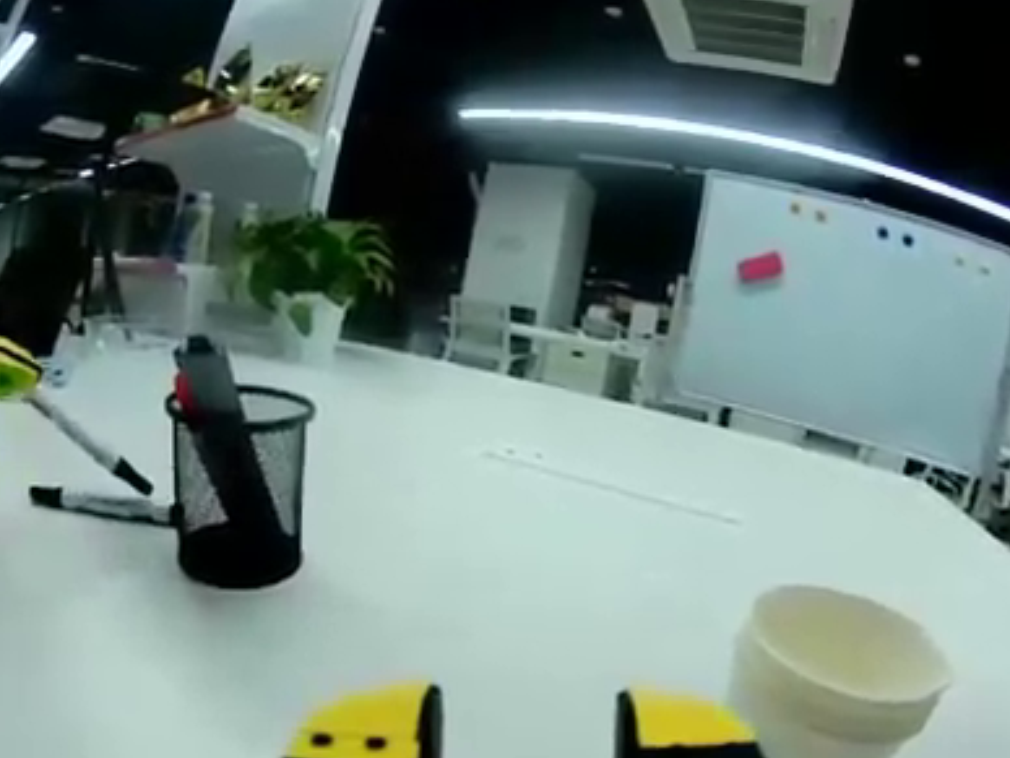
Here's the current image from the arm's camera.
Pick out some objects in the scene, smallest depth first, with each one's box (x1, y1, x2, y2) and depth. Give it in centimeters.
black mesh pen holder: [167, 386, 315, 589]; 24.8 cm
green potted plant: [224, 211, 393, 365]; 93.6 cm
red whiteboard eraser: [737, 253, 784, 284]; 122.4 cm
white office chair: [443, 294, 534, 375]; 362.3 cm

